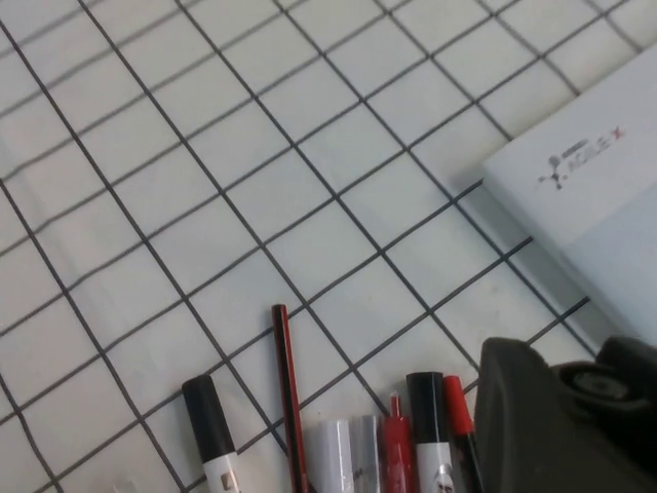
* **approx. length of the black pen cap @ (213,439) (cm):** 3.7
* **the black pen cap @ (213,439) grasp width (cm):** 1.5
